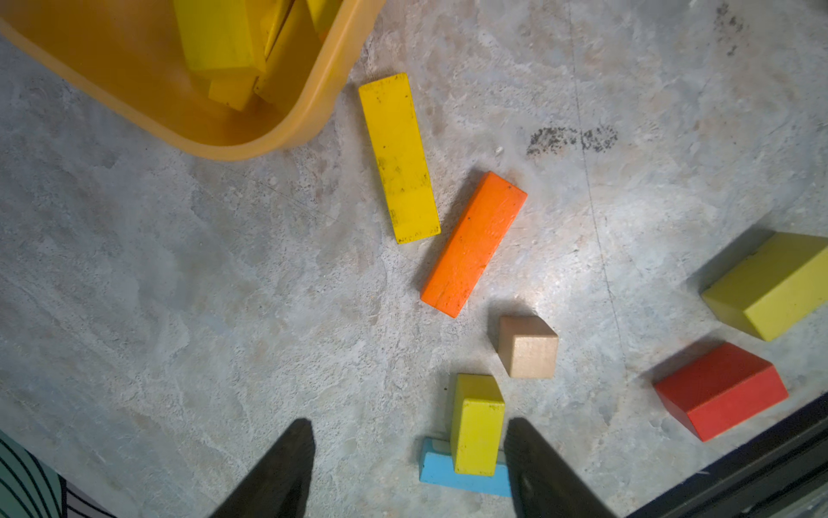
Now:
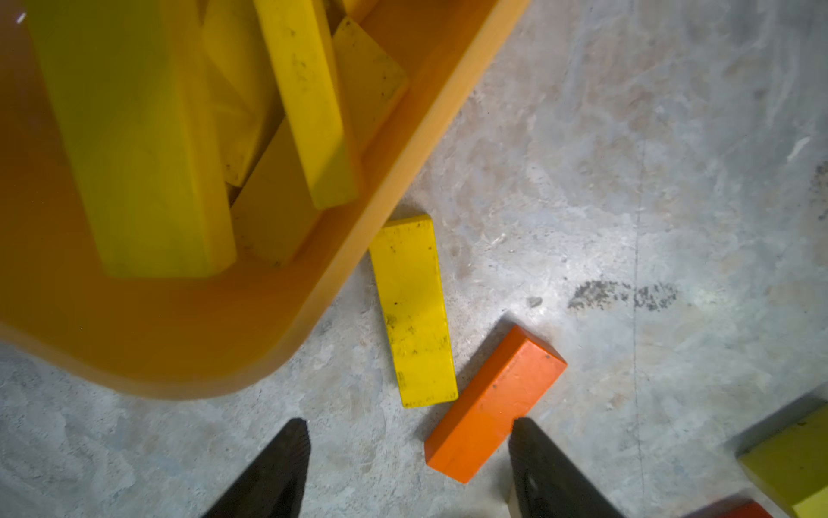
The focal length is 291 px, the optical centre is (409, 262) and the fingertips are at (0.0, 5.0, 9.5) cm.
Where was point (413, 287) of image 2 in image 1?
[397, 131]
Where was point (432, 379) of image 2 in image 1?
[418, 215]
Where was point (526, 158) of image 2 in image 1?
[477, 26]
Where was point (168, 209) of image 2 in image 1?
[226, 14]
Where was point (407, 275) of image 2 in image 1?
[391, 121]
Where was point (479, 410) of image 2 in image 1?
[459, 241]
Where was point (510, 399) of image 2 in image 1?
[484, 230]
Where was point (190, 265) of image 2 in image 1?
[239, 56]
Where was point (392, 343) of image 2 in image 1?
[384, 184]
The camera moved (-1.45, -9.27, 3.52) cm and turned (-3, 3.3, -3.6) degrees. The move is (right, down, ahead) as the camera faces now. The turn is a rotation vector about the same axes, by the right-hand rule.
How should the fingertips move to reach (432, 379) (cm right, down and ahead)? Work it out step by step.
In image 1: (418, 215)
Lens distortion: small
Without the rotation = (418, 215) rotated by (3, -3.3, 3.6) degrees = (405, 199)
Parallax in y = 199 - 379 = -180 px
Pixels from centre = 199 - 262 = -63 px
Depth = (focal length * move down - pixels from centre * move ahead) / parallax = (291 * (-9.27) - (-63) * 3.52) / (-180) = (-2697.57 - (-221.76)) / (-180) = -2475.81 / (-180) = 13.8 cm
Right of the camera ≈ 1.1 cm
Down from the camera ≈ 5.2 cm
Offset = (right, down, depth) - fingertips = (1.1, 5.2, 13.8) - (0.0, 5.0, 9.5) = (1.1, 0.2, 4.3) cm
Between the fingers? no
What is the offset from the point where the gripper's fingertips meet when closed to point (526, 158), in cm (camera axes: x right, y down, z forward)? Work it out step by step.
In image 1: (477, 26)
Lens distortion: small, but non-square pixels can throw off triangulation
Estimated depth ≈ 13.2 cm
Right of the camera ≈ 5.3 cm
Down from the camera ≈ -4.4 cm
Offset = (right, down, depth) - fingertips = (5.3, -4.4, 13.2) - (0.0, 5.0, 9.5) = (5.3, -9.4, 3.7) cm
Between the fingers? no
